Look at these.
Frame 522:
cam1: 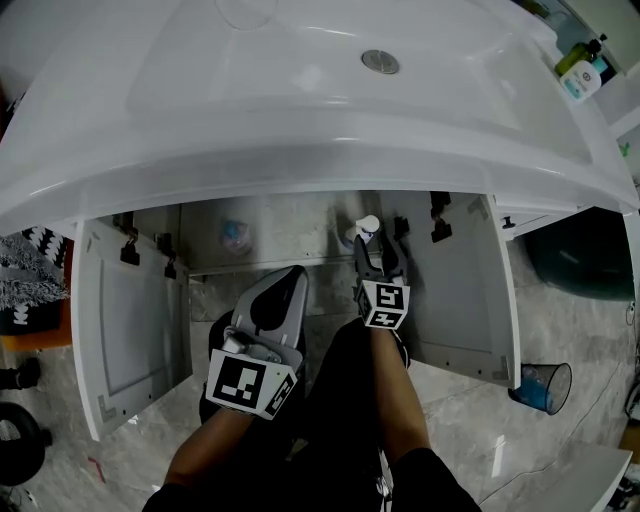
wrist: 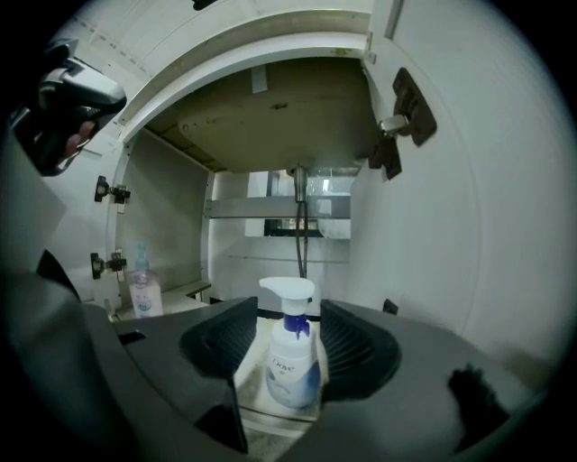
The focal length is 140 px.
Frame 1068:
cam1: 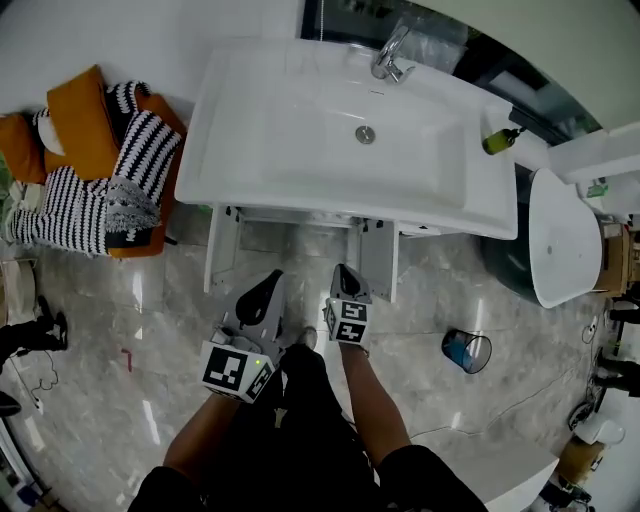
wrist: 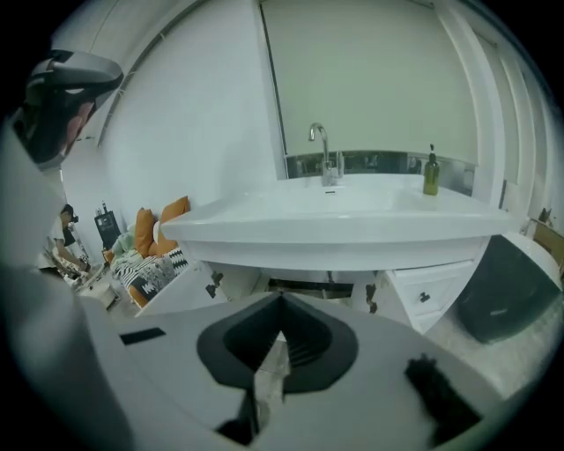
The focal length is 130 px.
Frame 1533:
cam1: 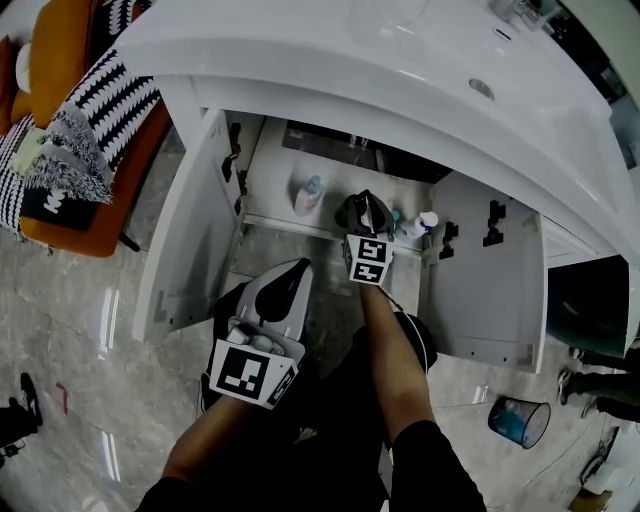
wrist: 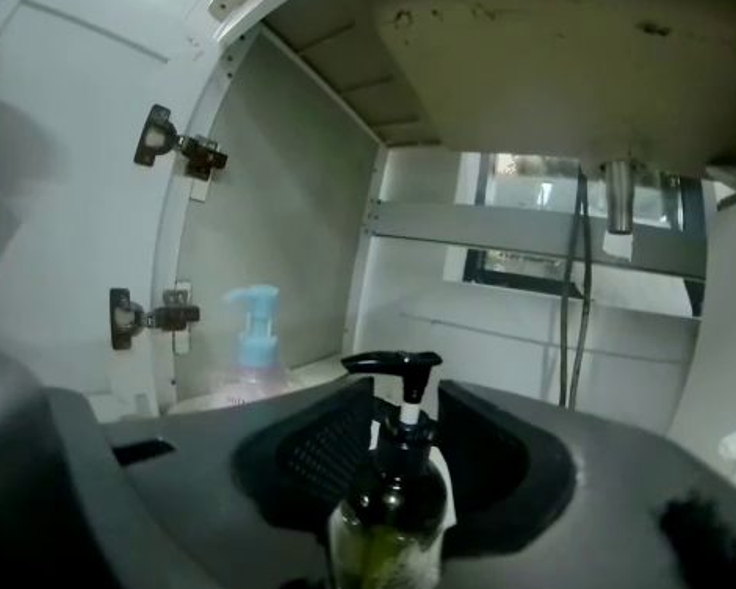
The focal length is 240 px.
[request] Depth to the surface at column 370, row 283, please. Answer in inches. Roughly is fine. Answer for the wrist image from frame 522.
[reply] 7
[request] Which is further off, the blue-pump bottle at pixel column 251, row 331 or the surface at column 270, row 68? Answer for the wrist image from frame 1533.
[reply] surface at column 270, row 68
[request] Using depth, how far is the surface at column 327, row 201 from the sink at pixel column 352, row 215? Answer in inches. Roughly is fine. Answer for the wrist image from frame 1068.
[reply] 14
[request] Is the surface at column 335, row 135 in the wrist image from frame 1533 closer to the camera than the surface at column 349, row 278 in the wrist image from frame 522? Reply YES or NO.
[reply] NO.
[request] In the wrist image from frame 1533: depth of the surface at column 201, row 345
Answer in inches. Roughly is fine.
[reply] 12
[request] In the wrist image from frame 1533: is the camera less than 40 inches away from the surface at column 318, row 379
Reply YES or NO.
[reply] YES.
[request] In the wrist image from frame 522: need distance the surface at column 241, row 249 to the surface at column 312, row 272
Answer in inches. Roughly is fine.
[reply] 13
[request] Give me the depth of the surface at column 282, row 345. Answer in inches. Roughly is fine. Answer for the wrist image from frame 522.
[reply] 4
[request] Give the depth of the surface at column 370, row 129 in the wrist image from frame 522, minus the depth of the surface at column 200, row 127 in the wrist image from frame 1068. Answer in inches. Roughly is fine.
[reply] -16
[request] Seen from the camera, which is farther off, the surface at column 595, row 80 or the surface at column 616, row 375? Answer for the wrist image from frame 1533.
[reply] surface at column 616, row 375
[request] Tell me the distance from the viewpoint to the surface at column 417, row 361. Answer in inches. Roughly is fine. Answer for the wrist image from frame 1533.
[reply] 4
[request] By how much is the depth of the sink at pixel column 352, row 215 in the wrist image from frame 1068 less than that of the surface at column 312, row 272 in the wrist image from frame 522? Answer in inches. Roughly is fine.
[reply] 14
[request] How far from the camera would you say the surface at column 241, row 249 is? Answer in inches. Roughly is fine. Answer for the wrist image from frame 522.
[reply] 23
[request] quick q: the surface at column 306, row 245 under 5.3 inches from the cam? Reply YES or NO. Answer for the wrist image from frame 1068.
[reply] NO.
